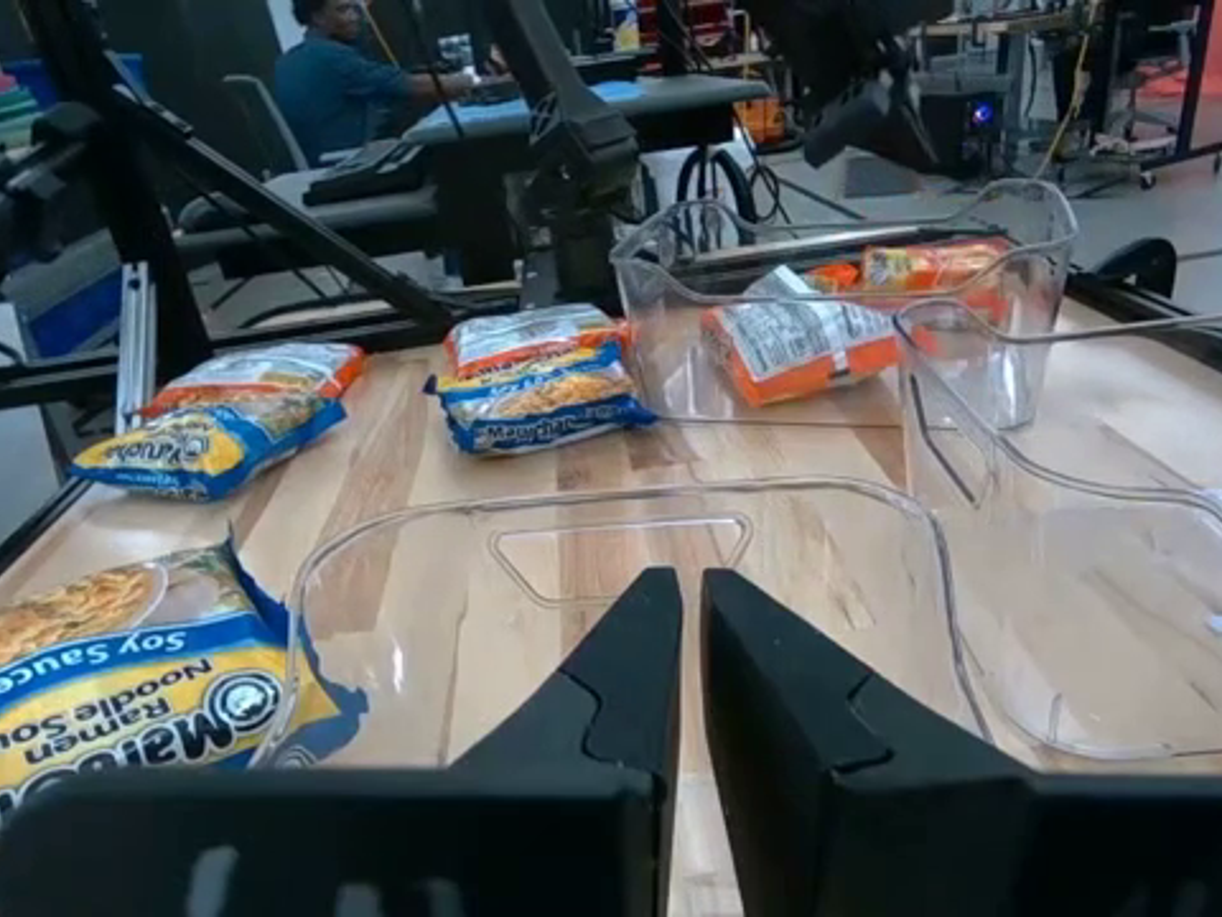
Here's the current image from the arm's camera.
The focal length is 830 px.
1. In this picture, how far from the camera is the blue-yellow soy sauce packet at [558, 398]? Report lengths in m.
0.514 m.
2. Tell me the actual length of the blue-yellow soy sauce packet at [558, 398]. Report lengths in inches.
4.6 in.
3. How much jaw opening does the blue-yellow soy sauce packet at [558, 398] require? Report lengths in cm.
5.7 cm.
